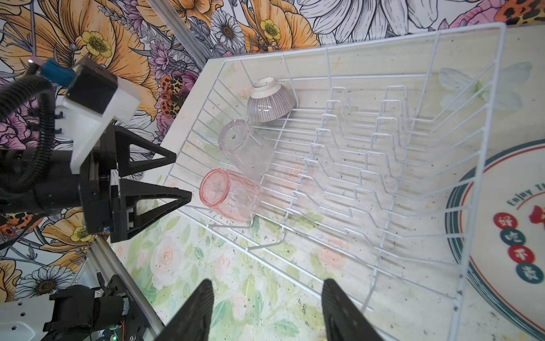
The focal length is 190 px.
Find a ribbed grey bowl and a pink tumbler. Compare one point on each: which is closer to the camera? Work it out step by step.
Ribbed grey bowl: at (265, 109), depth ≈ 39.8 cm
Pink tumbler: at (228, 193), depth ≈ 30.1 cm
Compare the depths: 30.1 < 39.8
Closer: pink tumbler
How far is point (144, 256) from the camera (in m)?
0.51
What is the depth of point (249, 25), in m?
0.56
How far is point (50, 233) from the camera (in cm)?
56.1
